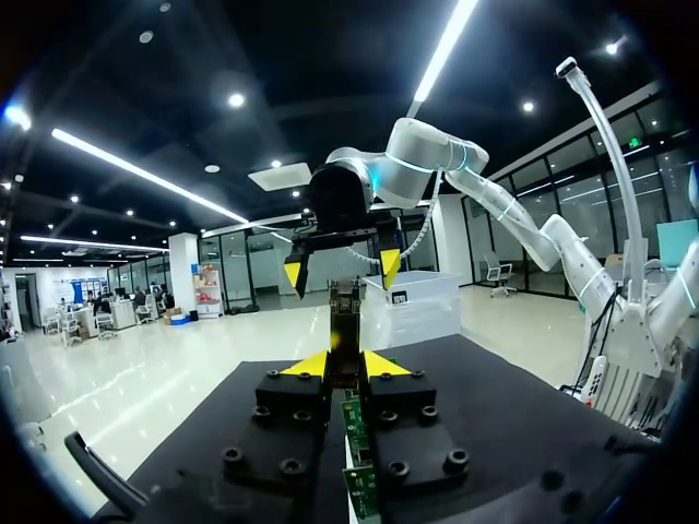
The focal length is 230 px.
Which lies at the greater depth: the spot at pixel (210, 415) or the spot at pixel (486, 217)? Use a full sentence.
Checking the spot at pixel (210, 415) against the spot at pixel (486, 217), the farther from the camera turns out to be the spot at pixel (486, 217).

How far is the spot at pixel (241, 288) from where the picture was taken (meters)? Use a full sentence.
The spot at pixel (241, 288) appears at a camera distance of 5.46 meters.

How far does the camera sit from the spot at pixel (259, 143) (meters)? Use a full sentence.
Looking through the camera, the spot at pixel (259, 143) is about 2.60 meters away.

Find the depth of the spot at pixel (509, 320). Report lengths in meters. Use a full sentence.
Measured from the camera, the spot at pixel (509, 320) is 2.60 meters away.

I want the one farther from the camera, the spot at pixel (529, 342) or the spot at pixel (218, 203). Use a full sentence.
In terms of distance to the camera, between the spot at pixel (529, 342) and the spot at pixel (218, 203) the larger belongs to the spot at pixel (218, 203).

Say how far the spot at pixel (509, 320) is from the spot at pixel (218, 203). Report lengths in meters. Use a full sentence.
The 3D distance between the spot at pixel (509, 320) and the spot at pixel (218, 203) comes to 5.71 meters.

